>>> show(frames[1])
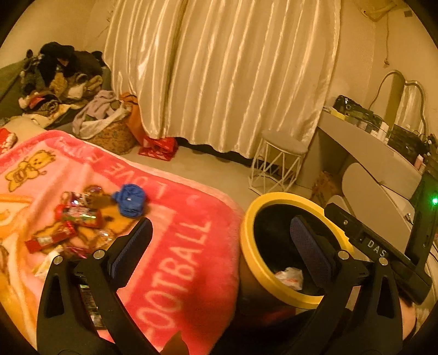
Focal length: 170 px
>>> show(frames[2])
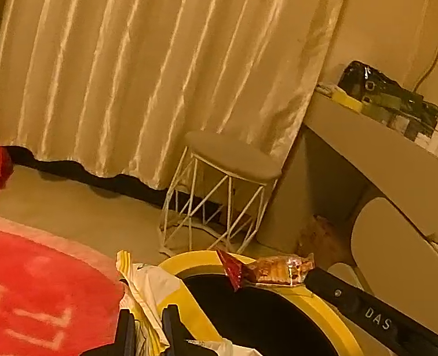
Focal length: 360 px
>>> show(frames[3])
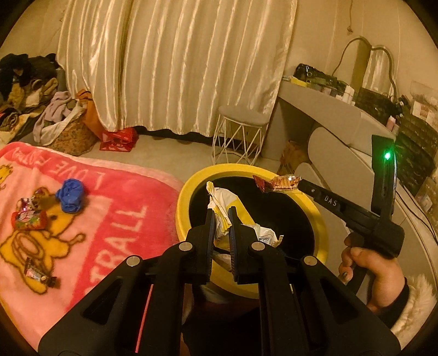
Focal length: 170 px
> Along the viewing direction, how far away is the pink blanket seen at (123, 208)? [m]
Approximately 0.24m.
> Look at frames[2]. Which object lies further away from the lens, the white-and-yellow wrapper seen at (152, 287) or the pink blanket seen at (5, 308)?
The pink blanket.
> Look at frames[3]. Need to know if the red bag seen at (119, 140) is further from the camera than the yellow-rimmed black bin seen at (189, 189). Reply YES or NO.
YES.
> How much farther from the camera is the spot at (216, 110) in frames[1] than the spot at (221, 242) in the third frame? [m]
1.19m.
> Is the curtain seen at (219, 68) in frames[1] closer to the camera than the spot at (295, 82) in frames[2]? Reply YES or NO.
YES.
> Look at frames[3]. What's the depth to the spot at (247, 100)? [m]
Approximately 1.23m.
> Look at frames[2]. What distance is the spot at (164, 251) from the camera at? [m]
Approximately 1.29m.
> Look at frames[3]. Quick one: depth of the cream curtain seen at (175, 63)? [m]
Approximately 1.02m.
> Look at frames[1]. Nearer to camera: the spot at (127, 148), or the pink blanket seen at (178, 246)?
The pink blanket seen at (178, 246).
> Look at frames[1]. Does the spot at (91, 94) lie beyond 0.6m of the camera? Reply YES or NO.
YES.
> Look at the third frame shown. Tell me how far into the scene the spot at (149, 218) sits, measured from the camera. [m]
Approximately 0.25m.
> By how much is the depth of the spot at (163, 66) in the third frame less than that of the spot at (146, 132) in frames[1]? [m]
0.31m.
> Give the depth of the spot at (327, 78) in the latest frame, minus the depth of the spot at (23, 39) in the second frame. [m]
-0.27m.
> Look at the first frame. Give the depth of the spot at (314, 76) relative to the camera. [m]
Approximately 0.98m.
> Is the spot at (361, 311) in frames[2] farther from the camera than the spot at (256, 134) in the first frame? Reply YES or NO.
NO.
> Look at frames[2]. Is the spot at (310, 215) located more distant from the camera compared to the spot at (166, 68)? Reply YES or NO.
YES.
